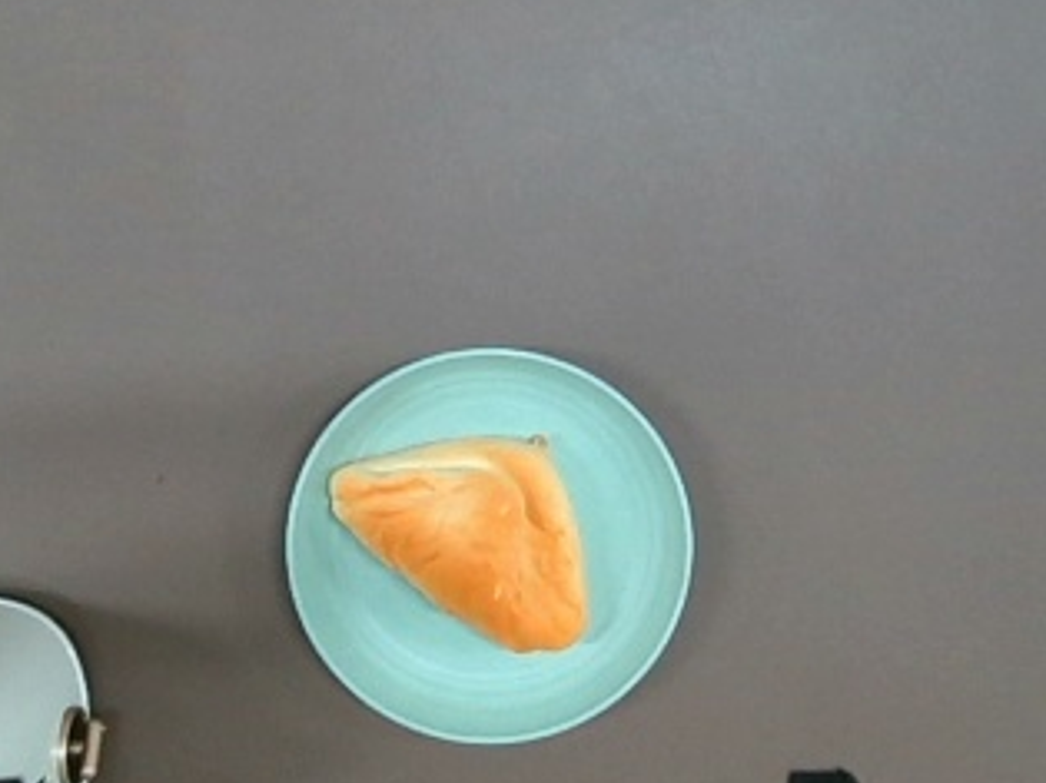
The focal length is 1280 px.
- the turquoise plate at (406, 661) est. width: 20.2 centimeters
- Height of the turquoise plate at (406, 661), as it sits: 1.8 centimeters
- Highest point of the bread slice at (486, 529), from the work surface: 5.0 centimeters
